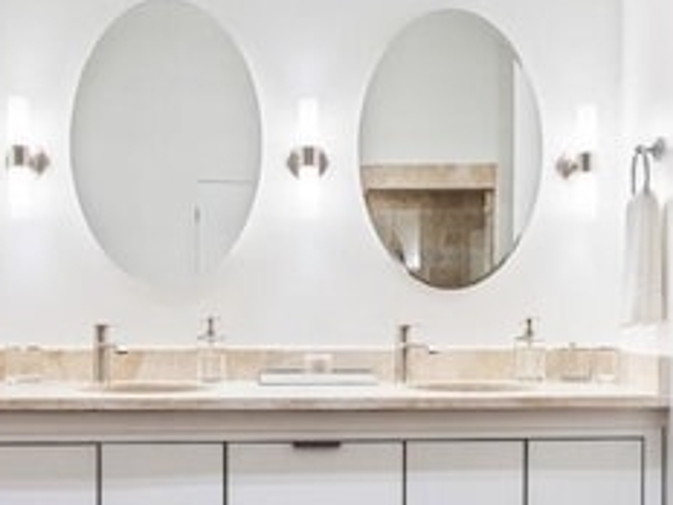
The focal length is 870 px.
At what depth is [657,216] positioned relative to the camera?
91.0 inches

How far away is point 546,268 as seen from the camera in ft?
9.41

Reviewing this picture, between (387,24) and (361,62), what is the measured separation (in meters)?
0.15

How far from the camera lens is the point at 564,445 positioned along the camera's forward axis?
2236mm

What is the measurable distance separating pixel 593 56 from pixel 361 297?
109 cm

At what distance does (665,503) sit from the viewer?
221 cm

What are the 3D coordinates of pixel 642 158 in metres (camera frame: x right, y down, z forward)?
(0.85, -0.25, 2.46)

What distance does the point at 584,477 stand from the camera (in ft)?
7.32

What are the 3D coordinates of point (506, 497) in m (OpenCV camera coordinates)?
(0.44, 0.64, 2.22)

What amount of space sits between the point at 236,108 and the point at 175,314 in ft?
2.29

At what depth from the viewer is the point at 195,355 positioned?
277cm

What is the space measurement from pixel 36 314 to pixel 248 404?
987 millimetres

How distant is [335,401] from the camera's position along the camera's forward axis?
7.20ft

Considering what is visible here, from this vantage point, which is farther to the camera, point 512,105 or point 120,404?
point 512,105

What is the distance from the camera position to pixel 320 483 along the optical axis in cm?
220

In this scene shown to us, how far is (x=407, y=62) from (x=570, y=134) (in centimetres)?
58

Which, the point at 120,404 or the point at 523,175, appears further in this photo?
the point at 523,175

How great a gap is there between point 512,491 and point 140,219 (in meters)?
1.45

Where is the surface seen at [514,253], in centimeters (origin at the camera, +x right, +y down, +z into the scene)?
(58, 1, 286)

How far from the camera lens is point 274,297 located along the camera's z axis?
9.32 feet
